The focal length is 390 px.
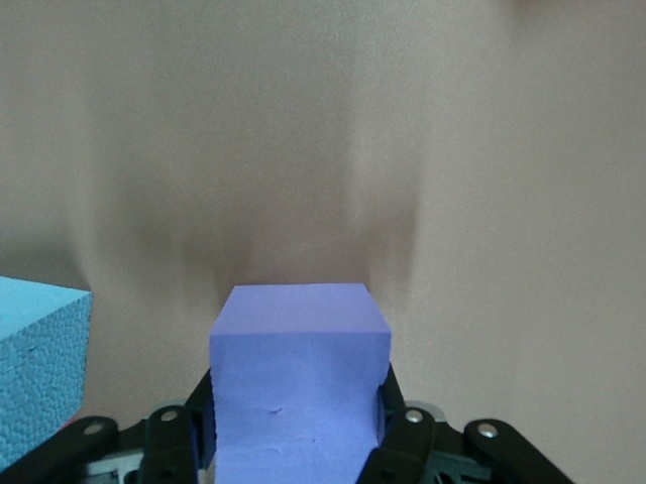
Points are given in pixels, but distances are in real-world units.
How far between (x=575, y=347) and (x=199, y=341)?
18.7cm

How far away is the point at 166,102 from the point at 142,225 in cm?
5.5

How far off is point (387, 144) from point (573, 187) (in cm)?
9.0

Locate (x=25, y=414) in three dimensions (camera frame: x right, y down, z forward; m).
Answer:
(-0.115, 0.065, 0.149)

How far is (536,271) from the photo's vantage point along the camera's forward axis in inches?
7.38

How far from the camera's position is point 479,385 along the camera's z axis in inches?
7.75

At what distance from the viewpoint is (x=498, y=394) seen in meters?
0.20

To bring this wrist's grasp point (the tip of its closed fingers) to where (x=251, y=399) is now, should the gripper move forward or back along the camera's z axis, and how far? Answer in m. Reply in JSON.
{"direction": "back", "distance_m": 0.037}

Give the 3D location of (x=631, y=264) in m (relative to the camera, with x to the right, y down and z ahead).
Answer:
(0.149, 0.009, 0.189)

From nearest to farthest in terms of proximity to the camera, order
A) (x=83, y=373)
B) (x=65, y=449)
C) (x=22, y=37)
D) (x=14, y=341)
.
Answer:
(x=65, y=449) < (x=14, y=341) < (x=22, y=37) < (x=83, y=373)

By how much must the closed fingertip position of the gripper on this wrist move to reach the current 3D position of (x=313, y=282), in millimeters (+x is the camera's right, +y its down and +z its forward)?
(4, -45, 19)

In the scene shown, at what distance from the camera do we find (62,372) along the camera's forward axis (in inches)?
6.59

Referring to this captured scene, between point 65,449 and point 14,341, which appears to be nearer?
point 65,449

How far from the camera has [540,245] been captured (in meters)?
0.18

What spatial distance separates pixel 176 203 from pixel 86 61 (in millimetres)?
69

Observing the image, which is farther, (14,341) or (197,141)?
(197,141)

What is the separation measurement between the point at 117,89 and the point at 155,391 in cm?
14.1

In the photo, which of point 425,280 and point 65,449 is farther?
point 425,280

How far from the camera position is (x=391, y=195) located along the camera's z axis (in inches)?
7.01

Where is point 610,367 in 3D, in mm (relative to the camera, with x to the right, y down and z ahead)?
(145, 62, 198)

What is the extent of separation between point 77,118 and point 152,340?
10.5 cm

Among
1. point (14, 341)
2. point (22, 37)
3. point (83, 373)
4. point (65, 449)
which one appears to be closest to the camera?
point (65, 449)

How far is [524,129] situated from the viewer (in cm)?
17.5

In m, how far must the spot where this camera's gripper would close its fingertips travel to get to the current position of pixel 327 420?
0.04

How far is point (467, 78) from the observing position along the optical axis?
170 mm

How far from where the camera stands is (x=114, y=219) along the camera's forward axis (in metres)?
0.17

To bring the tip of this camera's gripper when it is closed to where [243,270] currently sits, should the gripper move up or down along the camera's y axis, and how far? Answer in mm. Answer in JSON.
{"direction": "up", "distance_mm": 51}
